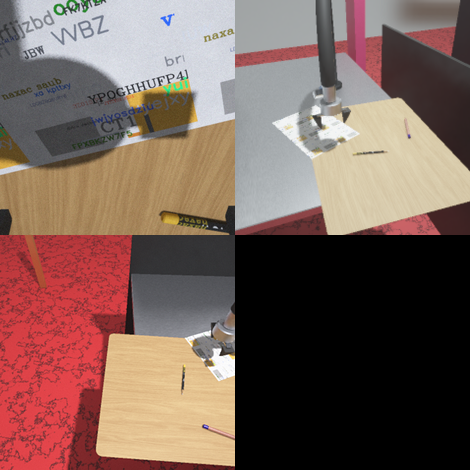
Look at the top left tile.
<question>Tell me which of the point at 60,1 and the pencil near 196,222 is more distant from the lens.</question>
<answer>the pencil near 196,222</answer>
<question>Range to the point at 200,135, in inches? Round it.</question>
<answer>I'd say 7in.</answer>
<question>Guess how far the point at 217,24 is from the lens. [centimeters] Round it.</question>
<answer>It's 14cm away.</answer>
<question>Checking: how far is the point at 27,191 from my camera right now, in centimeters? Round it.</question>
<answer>It's about 21cm away.</answer>
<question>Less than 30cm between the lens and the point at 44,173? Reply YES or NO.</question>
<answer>YES</answer>
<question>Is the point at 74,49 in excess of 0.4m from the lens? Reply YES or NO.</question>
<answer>NO</answer>
